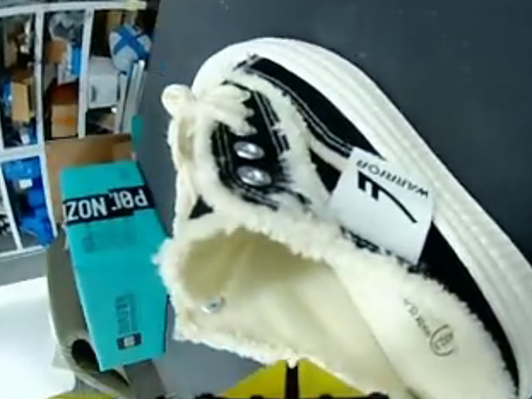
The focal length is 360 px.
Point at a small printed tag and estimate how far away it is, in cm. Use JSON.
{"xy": [378, 202], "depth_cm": 11.5}
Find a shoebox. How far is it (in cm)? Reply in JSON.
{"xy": [113, 225], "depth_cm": 47.8}
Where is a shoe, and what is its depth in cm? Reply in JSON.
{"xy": [325, 245], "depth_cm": 9.9}
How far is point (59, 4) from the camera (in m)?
1.661
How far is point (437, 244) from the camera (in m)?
0.115
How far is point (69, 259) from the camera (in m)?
1.906
